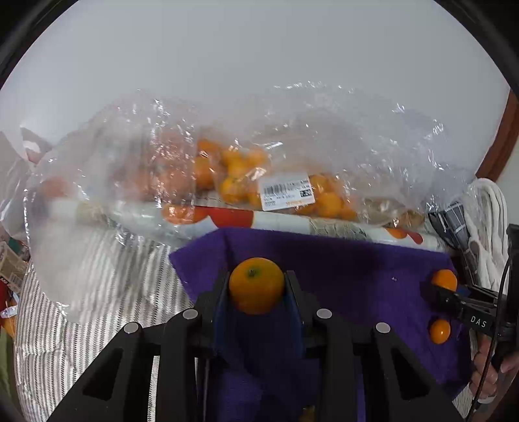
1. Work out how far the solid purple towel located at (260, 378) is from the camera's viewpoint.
11.5 cm
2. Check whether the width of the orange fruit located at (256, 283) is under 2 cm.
No
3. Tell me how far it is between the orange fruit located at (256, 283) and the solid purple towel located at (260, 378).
8.4 cm
